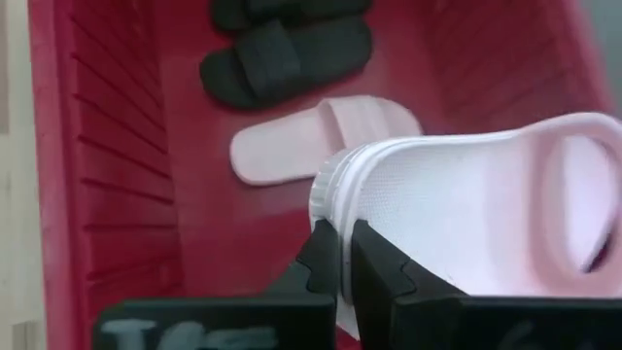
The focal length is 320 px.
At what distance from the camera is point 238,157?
1.280 ft

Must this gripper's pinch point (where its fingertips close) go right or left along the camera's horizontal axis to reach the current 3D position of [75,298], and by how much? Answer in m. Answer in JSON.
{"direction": "left", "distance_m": 0.161}

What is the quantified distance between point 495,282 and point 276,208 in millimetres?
288

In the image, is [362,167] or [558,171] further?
[558,171]

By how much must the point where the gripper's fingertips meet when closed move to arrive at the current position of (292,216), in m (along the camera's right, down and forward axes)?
(-0.037, 0.034, 0.309)

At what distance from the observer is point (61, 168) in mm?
210

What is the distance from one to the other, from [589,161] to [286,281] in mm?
211

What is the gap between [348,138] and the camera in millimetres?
374

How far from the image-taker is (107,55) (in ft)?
0.92

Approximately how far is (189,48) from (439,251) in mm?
425

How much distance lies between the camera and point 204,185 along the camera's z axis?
40.9 cm

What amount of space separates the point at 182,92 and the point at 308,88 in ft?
0.56

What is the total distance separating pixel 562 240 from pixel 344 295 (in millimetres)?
166

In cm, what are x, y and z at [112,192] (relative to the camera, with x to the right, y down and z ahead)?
(-15.9, 1.3, 25.0)

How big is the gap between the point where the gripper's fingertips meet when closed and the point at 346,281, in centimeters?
2.1

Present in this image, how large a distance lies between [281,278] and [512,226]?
0.540 ft

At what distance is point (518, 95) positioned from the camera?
32.7 centimetres

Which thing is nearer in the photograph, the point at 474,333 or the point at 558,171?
the point at 474,333

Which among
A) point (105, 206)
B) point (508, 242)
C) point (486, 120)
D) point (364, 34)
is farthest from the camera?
point (364, 34)

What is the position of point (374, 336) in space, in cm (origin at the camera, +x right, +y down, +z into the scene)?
(1.4, 3.6, 7.1)

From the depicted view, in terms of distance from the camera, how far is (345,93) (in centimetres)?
45.6

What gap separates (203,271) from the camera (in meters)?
0.39

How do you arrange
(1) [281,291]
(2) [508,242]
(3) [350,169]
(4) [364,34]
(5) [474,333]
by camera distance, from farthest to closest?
(4) [364,34]
(2) [508,242]
(3) [350,169]
(1) [281,291]
(5) [474,333]

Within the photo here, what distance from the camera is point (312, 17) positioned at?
43.4 centimetres

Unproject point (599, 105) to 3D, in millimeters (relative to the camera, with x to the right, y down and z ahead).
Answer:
(239, -59, 261)

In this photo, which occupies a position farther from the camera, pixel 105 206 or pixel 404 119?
pixel 404 119

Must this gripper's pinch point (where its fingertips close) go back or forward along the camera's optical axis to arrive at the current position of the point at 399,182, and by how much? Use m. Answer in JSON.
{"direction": "forward", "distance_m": 0.030}
